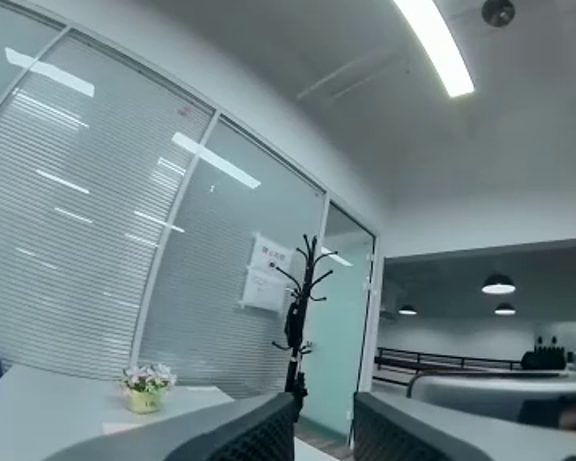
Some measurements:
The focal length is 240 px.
Compare the depth of pixel (388, 127) and pixel (303, 90). Which is farther? Pixel (388, 127)
is pixel (436, 135) behind pixel (212, 156) depth-wise
True or false? True
Is the separation between pixel (332, 216) and the camera under 3 metres? True or false? True
